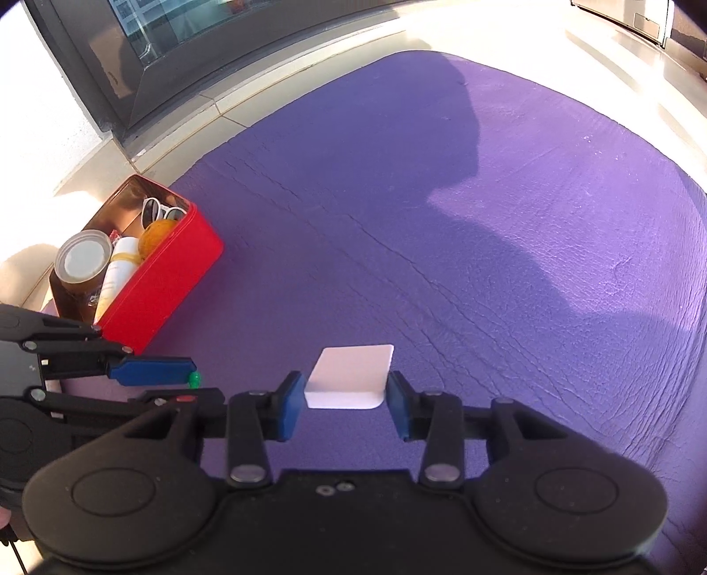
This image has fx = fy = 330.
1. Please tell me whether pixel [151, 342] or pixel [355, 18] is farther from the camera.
Pixel [355, 18], I'd say.
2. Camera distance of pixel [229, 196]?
Around 14.0 in.
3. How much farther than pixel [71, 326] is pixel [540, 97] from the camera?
Close to 8.6 in.
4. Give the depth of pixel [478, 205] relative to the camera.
Its depth is about 10.9 in.
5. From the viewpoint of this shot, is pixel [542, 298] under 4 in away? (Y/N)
N
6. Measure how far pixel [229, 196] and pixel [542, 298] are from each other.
About 13.4 in apart.
